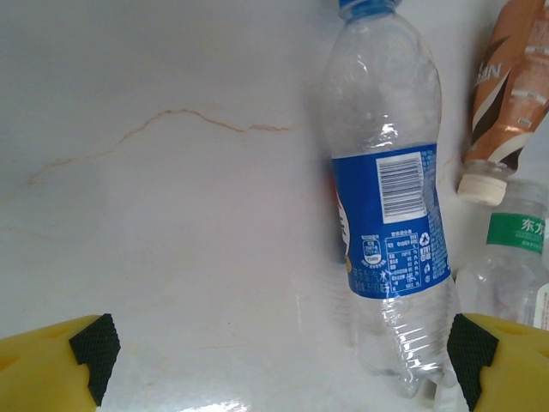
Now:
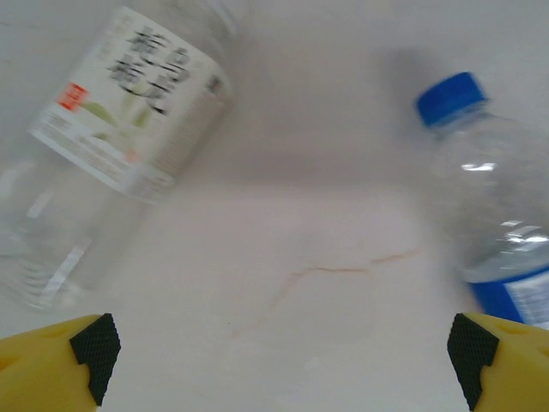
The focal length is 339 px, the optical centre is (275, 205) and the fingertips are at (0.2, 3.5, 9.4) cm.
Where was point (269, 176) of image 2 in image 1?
out of view
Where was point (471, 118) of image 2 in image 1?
[379, 12]
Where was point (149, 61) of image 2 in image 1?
out of view
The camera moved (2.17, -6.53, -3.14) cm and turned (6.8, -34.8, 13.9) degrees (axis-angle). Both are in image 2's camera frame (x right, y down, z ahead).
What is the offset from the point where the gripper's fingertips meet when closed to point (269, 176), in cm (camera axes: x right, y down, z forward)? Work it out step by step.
Match in image 1: out of view, so can't triangulate
Depth ≈ 20.4 cm
Right of the camera = (x − centre x) × depth ÷ focal length = (269 − 275) × 20.4 ÷ 339 = -0.4 cm
Down from the camera = (y − centre y) × depth ÷ focal length = (176 − 205) × 20.4 ÷ 339 = -1.7 cm
Offset = (right, down, depth) − fingertips = (-0.4, -1.7, 20.4) − (0.2, 3.5, 9.4) = (-0.6, -5.2, 11.0) cm
If I closed now, would that point be between the fingertips? no
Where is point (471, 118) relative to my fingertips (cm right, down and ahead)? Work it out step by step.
Match in image 1: (379, 12)
Lens distortion: small
Without the rotation = (379, 12) rotated by (-6.8, 34.8, -13.9) degrees = (597, -62)
Parallax in y = -62 − 118 = -180 px
Pixels from centre = -62 − 205 = -267 px
Depth = (focal length × move down − pixels from centre × move ahead) ÷ parallax = (339 × (-6.53) − (-267) × (-3.14)) ÷ (-180) = (-2213.67 − 838.38) ÷ (-180) = -3052.05 ÷ (-180) = 17.0 cm
Right of the camera = (x − centre x) × depth ÷ focal length = (471 − 275) × 17.0 ÷ 339 = 9.8 cm
Down from the camera = (y − centre y) × depth ÷ focal length = (118 − 205) × 17.0 ÷ 339 = -4.4 cm
Offset = (right, down, depth) − fingertips = (9.8, -4.4, 17.0) − (0.2, 3.5, 9.4) = (9.6, -7.9, 7.6) cm
If I closed now, would that point be between the fingertips? no
